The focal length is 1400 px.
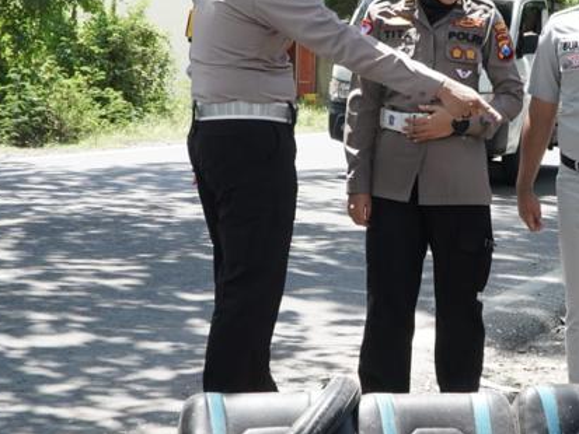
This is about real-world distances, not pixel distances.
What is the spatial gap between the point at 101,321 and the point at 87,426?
1.95 m

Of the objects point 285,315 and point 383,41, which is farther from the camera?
point 285,315

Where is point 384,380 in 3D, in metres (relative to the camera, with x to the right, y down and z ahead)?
(0.35, 0.60, 5.13)

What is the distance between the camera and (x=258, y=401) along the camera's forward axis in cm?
417

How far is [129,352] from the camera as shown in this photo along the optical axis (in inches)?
270

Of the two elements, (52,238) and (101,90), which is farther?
(101,90)

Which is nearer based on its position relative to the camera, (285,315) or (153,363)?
(153,363)

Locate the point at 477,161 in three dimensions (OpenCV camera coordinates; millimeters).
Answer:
(684, -203, 5077)

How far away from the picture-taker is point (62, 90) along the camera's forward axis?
70.0 ft

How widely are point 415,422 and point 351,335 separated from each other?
331 cm

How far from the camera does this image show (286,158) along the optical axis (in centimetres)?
482

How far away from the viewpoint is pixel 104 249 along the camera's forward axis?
9771 millimetres

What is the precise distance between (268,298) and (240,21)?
0.94 metres

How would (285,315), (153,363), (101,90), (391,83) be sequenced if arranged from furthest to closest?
1. (101,90)
2. (285,315)
3. (153,363)
4. (391,83)

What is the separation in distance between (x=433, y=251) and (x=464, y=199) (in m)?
0.24

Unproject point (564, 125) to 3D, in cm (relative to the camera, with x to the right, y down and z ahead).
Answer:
(105, -35, 530)

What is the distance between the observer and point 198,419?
4.11 m

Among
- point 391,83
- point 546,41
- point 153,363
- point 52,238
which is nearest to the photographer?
point 391,83

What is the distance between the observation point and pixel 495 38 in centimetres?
521

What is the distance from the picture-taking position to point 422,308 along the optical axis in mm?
8102

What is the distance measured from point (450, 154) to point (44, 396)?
2.11m

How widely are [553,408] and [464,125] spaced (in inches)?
52.0

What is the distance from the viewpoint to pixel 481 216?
510 centimetres
